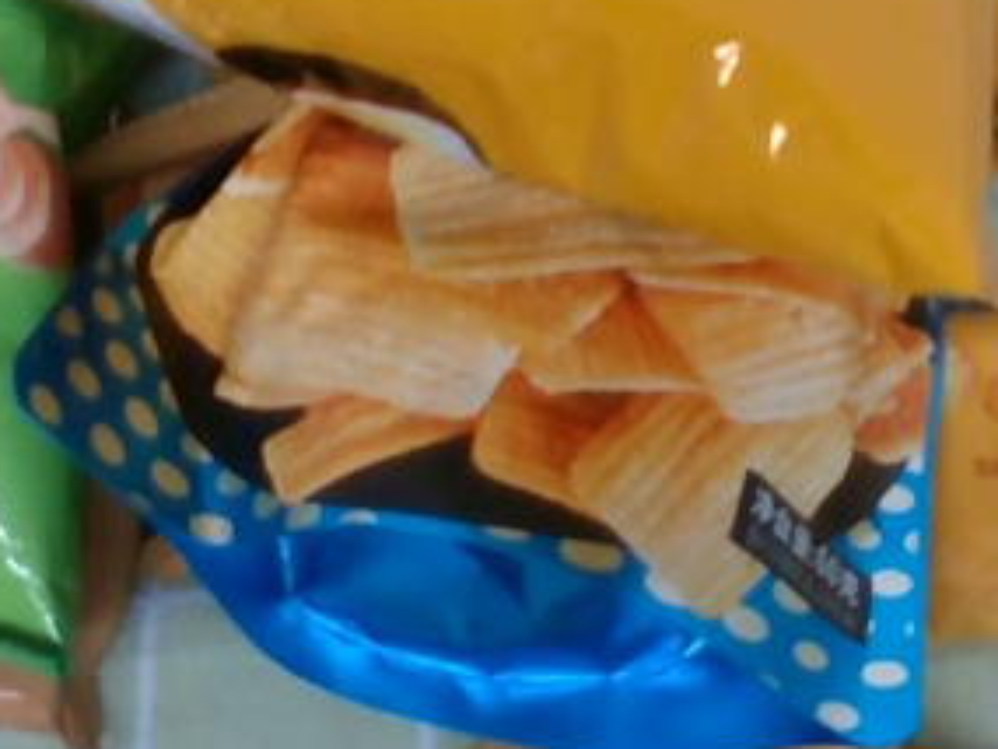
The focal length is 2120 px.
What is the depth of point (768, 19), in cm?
23.9
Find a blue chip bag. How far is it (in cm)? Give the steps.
Location: (537, 470)
Edges: (53, 312), (927, 600)
Span in pixels = sqrt((927 - 53)**2 + (600 - 312)**2) = 920 px
Actual span ~ 13.2 cm
Distance from the camera = focal length * actual span / span in pixels = 2120 * 13.2 / 920 = 30.4 cm
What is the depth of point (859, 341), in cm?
32.0
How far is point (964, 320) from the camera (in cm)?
34.1
